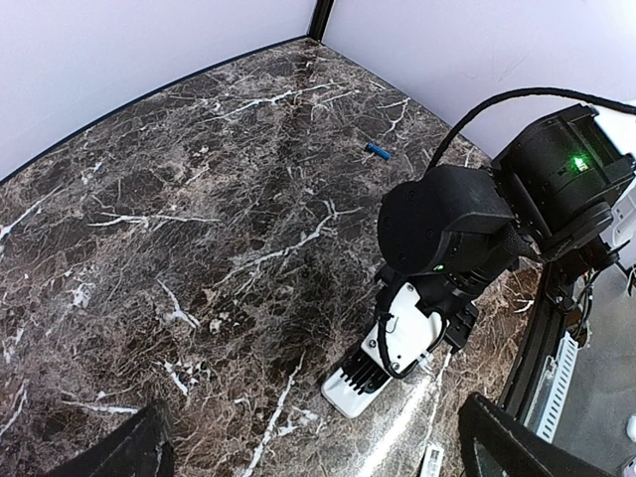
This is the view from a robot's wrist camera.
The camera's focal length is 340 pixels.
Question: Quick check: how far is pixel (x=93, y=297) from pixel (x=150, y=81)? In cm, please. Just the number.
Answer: 39.9

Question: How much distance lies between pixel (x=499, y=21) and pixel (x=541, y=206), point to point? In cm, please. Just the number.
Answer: 57.6

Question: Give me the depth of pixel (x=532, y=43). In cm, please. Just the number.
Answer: 49.4

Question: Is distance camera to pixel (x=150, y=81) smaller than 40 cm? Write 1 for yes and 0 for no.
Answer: 0

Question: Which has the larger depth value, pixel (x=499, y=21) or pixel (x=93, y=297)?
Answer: pixel (x=499, y=21)

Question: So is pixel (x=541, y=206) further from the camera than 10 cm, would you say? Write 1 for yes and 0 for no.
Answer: 1

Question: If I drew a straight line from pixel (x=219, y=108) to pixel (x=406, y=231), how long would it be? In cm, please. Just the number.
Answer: 43.6

